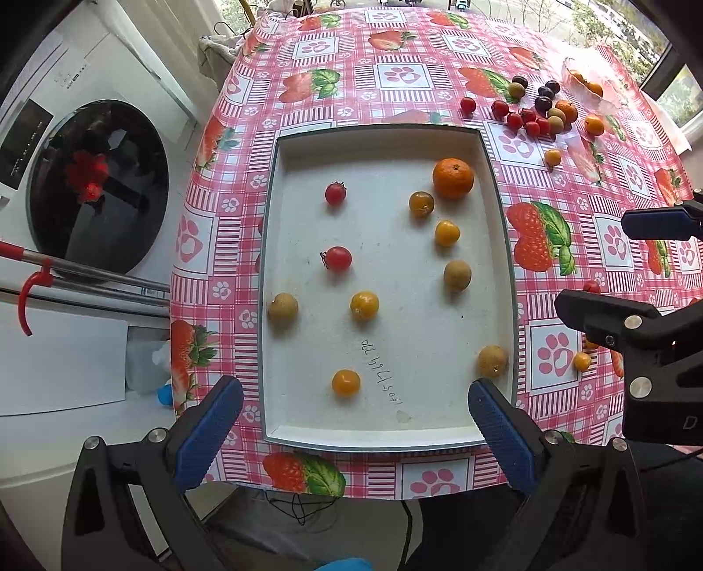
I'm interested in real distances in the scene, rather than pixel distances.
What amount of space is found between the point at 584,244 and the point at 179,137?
1380 mm

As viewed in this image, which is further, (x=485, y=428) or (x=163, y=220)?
(x=163, y=220)

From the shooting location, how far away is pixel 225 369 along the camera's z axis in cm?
23.9

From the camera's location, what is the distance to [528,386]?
211 millimetres

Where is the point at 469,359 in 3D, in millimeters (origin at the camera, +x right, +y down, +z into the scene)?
(101, 53, 219)

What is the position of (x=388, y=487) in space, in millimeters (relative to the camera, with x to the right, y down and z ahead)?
(33, 177, 210)

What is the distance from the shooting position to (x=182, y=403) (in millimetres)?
204

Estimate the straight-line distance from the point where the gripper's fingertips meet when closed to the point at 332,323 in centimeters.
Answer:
10.8

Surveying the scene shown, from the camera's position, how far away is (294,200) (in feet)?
0.846

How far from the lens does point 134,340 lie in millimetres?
602

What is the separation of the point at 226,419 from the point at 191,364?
0.571 feet

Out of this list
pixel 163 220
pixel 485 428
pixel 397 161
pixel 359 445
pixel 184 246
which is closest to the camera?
pixel 485 428

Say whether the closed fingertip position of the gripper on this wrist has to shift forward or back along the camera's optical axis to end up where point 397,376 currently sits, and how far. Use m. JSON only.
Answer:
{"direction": "forward", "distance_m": 0.093}

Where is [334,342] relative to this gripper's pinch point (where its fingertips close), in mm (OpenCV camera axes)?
(-17, 2, 103)

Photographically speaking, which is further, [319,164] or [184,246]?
[319,164]

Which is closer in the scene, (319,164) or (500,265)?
(500,265)

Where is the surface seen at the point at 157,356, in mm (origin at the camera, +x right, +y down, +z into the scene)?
(-628, 181, 690)

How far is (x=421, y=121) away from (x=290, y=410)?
339mm

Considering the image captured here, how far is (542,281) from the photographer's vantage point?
0.222 m

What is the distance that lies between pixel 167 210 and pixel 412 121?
2.609ft

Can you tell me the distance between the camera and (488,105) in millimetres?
253

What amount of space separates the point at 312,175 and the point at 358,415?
9.38 inches

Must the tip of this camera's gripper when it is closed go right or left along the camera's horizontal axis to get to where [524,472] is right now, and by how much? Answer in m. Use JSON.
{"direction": "right", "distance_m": 0.050}

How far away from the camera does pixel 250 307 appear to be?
250mm

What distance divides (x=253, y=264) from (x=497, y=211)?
23.6cm

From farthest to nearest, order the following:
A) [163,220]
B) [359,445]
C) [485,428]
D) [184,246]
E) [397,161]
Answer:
[163,220], [397,161], [184,246], [359,445], [485,428]

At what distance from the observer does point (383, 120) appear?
264 millimetres
